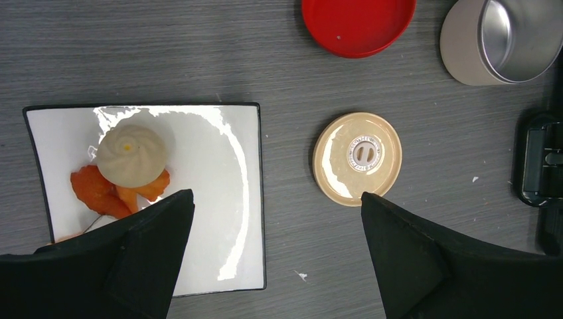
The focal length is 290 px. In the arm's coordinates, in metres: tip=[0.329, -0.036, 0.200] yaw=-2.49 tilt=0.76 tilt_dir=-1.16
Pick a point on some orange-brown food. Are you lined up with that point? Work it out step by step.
Orange-brown food: at (92, 187)
Spot straight below the gripper: (244, 157)
Offset right in the picture: about -0.148 m
Offset up in the picture: about -0.024 m
Picture right, in the arm's axes = (cos(yaw), sin(yaw)) = (cos(-2.49), sin(-2.49)) = (-0.795, -0.606)
Picture up, in the arm's axes = (-sin(yaw), cos(yaw)) = (0.606, -0.795)
Move = offset right * picture right + offset up * picture up = -0.148 * (-0.795, -0.606) + (-0.024) * (0.606, -0.795) = (0.103, 0.109) m
New position = tip + move = (0.329, -0.036) + (0.103, 0.109) = (0.432, 0.073) m
Length of the move = sqrt(0.103^2 + 0.109^2) = 0.150 m
Lined up (within 0.02 m)? 0.150 >= 0.02, so no
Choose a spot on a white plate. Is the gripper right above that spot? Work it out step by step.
White plate: at (210, 133)
Spot straight below the gripper: (244, 157)
Offset right in the picture: about -0.035 m
Offset up in the picture: about 0.027 m
Picture right, in the arm's axes = (cos(yaw), sin(yaw)) = (cos(-2.49), sin(-2.49)) = (-0.795, -0.606)
Picture up, in the arm's axes = (-sin(yaw), cos(yaw)) = (0.606, -0.795)
Move = offset right * picture right + offset up * picture up = -0.035 * (-0.795, -0.606) + 0.027 * (0.606, -0.795) = (0.044, 0.000) m
New position = tip + move = (0.329, -0.036) + (0.044, 0.000) = (0.373, -0.036) m
Length of the move = sqrt(0.044^2 + 0.000^2) = 0.044 m
Lined up (within 0.02 m)? 0.044 >= 0.02, so no
